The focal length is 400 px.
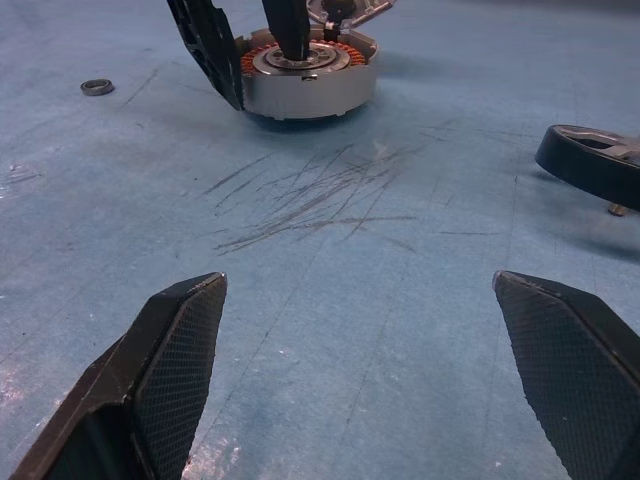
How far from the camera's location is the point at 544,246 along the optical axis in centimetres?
17.2

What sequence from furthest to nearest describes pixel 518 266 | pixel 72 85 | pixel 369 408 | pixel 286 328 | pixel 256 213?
pixel 72 85 → pixel 256 213 → pixel 518 266 → pixel 286 328 → pixel 369 408

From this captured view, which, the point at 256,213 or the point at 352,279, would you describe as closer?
the point at 352,279

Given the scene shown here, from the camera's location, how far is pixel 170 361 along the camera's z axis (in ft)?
0.229

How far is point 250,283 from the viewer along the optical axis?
0.157 m

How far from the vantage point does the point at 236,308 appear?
149 millimetres

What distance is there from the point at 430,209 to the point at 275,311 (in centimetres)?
9.1

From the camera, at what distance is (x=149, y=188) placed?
7.87 inches

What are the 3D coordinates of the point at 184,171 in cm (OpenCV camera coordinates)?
(-7.0, -3.7, 21.0)

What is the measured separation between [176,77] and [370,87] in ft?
0.499

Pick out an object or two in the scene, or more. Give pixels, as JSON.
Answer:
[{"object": "small dark ring", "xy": [97, 86]}]

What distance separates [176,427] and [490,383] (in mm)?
101

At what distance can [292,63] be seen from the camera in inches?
9.26

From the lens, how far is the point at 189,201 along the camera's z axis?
0.192 metres

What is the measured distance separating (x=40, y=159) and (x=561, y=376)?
25.8 cm

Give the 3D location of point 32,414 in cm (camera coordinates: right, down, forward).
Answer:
(-8.8, 5.4, 12.1)

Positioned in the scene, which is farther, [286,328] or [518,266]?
[518,266]

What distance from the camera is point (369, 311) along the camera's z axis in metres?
0.147
